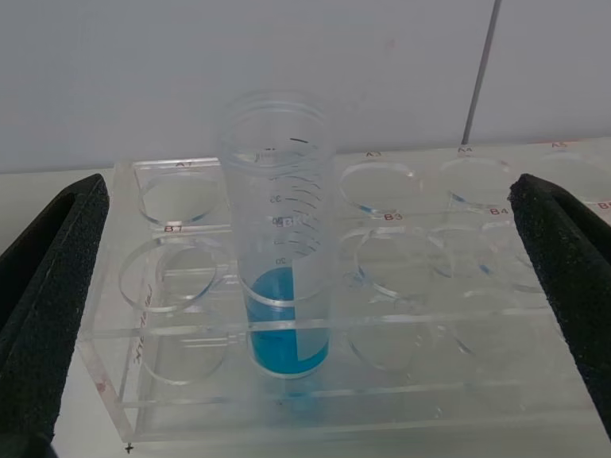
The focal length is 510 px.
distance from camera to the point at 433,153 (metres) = 0.311
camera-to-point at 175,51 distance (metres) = 0.275
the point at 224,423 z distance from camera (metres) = 0.213
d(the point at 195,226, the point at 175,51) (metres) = 0.108
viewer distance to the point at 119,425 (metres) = 0.201
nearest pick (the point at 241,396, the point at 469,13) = point at 241,396
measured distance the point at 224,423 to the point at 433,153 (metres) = 0.193
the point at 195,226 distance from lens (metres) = 0.232
